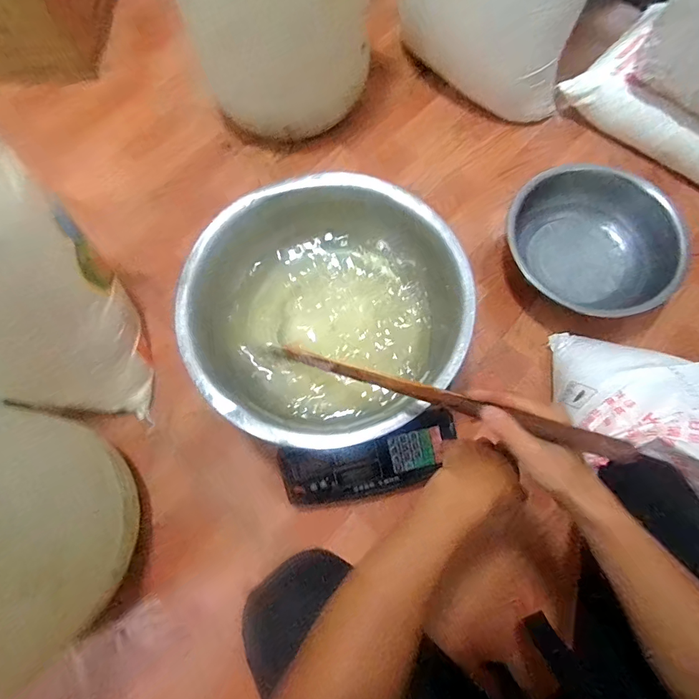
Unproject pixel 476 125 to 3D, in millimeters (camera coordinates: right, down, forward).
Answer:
(328, -577, 1081)

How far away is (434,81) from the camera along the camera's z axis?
112.7cm

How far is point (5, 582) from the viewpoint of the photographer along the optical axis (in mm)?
487

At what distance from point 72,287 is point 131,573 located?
517mm

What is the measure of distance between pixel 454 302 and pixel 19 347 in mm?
723

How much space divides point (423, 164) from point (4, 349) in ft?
3.031

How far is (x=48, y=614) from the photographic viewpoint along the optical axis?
0.558 meters

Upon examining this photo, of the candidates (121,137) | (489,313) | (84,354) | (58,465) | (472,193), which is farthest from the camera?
(121,137)

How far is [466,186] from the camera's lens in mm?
1018

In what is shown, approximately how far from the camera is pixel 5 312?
0.667 metres

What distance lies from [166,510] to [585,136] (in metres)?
1.283

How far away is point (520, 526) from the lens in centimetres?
74.7

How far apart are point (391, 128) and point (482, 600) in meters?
1.058

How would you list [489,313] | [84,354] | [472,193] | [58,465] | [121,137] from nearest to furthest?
[58,465] < [84,354] < [489,313] < [472,193] < [121,137]

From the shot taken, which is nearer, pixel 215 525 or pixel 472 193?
pixel 215 525

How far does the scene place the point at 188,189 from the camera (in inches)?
40.99

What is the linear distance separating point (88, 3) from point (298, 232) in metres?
0.948

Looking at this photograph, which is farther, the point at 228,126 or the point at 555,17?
the point at 228,126

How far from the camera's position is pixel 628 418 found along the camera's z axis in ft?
2.211

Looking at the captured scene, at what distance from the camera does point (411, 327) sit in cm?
76.8

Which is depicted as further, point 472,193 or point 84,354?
point 472,193

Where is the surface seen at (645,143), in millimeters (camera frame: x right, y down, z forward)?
(712, -496, 1002)

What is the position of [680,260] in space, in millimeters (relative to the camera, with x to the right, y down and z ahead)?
(672, -181, 846)
